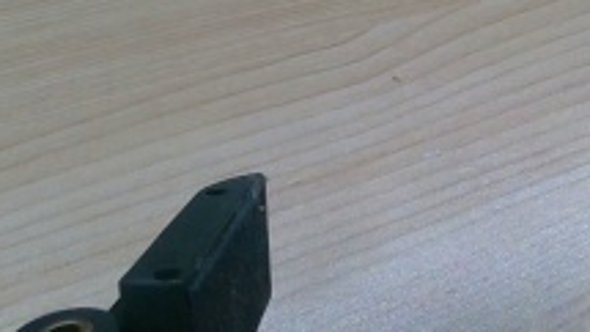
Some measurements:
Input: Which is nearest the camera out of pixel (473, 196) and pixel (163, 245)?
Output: pixel (163, 245)
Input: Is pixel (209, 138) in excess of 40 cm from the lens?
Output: no
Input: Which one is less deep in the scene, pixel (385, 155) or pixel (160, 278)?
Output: pixel (160, 278)
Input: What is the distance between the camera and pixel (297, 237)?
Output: 15.1 cm
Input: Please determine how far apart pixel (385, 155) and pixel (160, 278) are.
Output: 10.0 cm
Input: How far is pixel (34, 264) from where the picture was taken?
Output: 15.7 cm
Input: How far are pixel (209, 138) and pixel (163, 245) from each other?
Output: 9.6 cm
